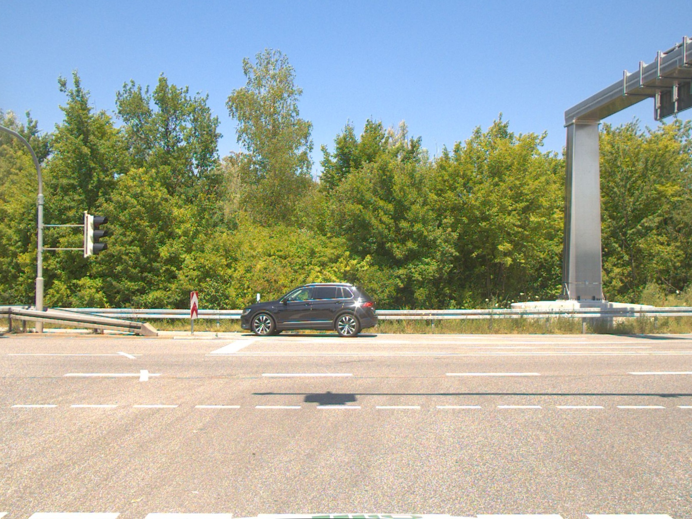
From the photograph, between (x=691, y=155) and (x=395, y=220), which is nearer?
(x=395, y=220)

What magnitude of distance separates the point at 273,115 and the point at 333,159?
7287 millimetres

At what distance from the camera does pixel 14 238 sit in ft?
97.4

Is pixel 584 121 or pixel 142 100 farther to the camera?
pixel 142 100

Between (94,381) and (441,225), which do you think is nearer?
(94,381)

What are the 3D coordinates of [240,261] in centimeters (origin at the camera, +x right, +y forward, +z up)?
(-446, 2936, -5)

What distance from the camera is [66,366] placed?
12109 millimetres

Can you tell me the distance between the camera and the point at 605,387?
9.50 meters

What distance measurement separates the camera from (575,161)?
2684 centimetres

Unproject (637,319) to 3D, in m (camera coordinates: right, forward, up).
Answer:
(10.44, 25.29, -2.04)

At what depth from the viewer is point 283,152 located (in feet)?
125

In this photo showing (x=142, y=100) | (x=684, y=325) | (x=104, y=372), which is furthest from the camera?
(x=142, y=100)

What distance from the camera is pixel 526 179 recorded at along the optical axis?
27490mm

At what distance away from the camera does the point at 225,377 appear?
1049 cm

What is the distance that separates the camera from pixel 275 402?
858cm

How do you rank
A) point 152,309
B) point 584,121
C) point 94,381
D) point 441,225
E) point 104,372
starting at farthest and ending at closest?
point 441,225, point 152,309, point 584,121, point 104,372, point 94,381

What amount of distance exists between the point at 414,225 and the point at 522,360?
14631 mm

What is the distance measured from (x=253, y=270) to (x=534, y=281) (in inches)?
526

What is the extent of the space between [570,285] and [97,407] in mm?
21869

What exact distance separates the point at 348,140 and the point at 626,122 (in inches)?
670

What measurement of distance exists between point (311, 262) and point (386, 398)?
21.7 m

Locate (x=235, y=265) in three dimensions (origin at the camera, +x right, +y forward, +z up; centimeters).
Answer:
(-457, 2893, -22)

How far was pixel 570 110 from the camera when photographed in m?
27.1
